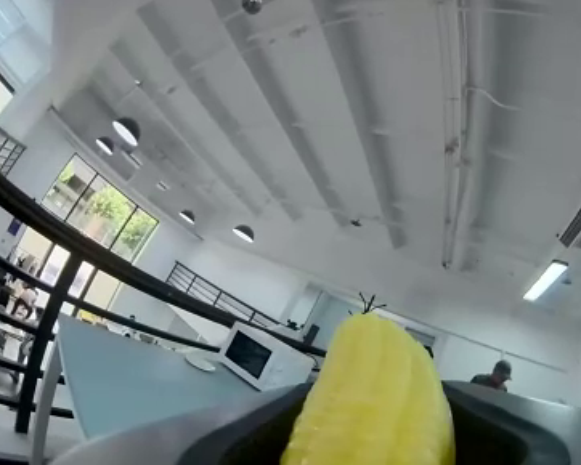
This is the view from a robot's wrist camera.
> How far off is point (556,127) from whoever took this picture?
approximately 126 cm
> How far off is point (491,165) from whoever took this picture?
approximately 207 cm
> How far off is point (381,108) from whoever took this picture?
approximately 265 cm
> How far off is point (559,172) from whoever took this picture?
approximately 146 cm
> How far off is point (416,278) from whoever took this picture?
approximately 439 cm
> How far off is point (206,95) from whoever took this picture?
approximately 428 cm
